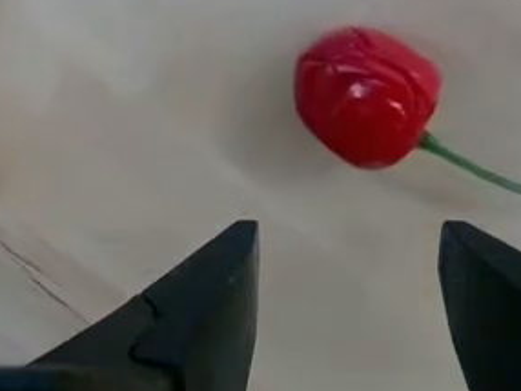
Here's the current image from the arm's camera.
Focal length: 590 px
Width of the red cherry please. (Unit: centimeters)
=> ~2.5 centimeters
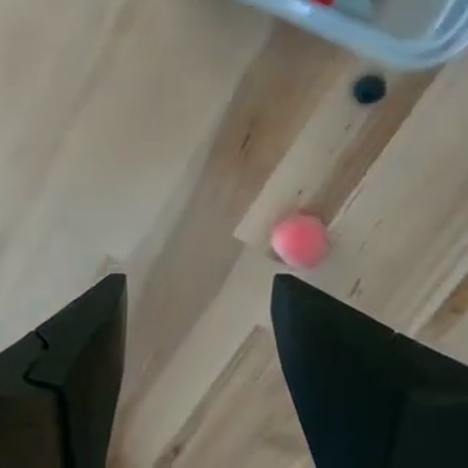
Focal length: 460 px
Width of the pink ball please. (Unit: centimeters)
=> ~3.2 centimeters
